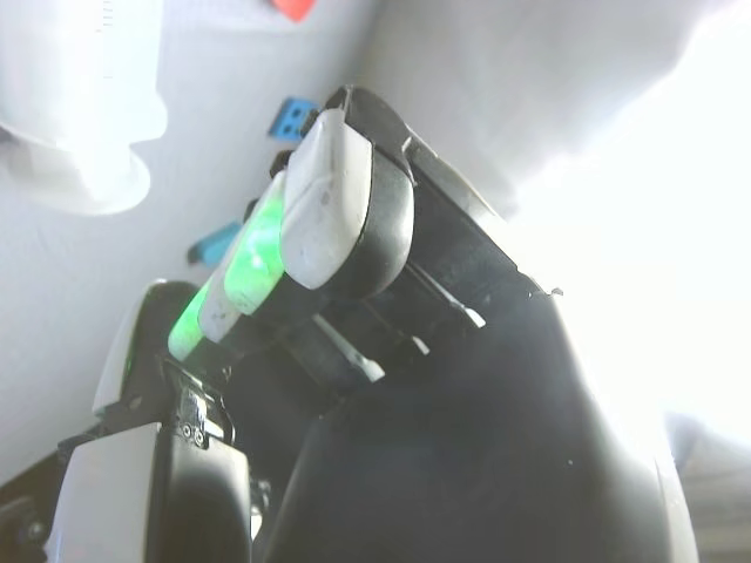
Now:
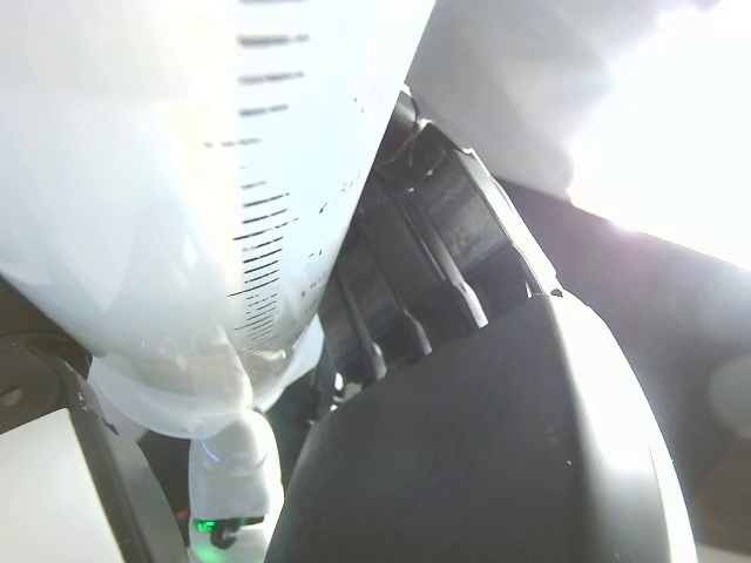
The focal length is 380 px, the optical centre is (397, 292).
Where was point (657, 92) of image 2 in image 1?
[554, 214]
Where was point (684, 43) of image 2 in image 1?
[570, 185]
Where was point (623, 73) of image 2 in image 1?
[532, 198]
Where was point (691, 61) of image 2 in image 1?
[575, 197]
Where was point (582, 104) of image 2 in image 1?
[504, 216]
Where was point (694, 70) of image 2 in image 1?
[577, 204]
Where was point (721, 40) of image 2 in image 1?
[593, 187]
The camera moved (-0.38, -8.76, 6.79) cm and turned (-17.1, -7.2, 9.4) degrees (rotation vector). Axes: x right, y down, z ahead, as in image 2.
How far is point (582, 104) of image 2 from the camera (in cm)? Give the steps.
In image 1: (504, 216)
Lens distortion: small
Corrected for the turn = (504, 216) rotated by (17.1, 7.2, -9.4) degrees = (548, 55)
Parallax in y = 55 − 104 = -49 px
Pixels from centre = 55 − 292 = -237 px
Depth = (focal length × move down − pixels from centre × move ahead) ÷ parallax = (380 × (-8.76) − (-237) × 6.79) ÷ (-49) = (-3328.8 − (-1609.23)) ÷ (-49) = -1719.57 ÷ (-49) = 35.1 cm
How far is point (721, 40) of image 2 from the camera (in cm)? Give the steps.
In image 1: (593, 187)
Lens distortion: too large to triangulate
Depth ≈ 28.6 cm
